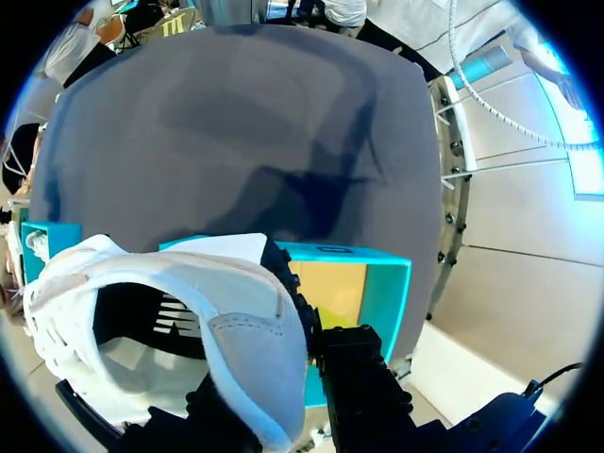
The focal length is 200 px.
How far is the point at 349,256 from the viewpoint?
0.27 meters

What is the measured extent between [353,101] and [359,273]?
1.326 ft

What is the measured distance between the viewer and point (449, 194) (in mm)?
1365

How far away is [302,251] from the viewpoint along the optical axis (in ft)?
0.93

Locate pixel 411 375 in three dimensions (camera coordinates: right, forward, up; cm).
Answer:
(103.6, 128.8, -134.9)

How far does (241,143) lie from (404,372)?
2094mm

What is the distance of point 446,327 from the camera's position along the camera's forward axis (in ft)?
3.32

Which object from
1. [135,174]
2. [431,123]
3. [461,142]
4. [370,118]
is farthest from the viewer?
[461,142]

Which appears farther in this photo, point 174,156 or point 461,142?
point 461,142

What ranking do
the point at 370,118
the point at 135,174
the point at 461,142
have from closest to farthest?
the point at 135,174
the point at 370,118
the point at 461,142

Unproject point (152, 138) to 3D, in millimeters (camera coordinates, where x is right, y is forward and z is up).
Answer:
(-339, 327, 213)

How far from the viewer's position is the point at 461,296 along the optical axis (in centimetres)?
103.8

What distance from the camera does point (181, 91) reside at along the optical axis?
1.081 feet

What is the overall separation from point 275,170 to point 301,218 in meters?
0.11

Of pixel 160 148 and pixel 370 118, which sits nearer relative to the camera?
pixel 160 148

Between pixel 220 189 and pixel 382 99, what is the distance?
18.08 inches

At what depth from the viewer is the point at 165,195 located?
1.126 ft

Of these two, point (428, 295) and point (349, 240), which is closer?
point (349, 240)

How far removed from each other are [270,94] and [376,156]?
277 millimetres

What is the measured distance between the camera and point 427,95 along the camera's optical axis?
43.7cm

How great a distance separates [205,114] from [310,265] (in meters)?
0.40

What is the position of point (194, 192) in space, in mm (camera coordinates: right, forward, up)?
(-210, 354, 78)

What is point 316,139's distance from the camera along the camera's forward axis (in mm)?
387
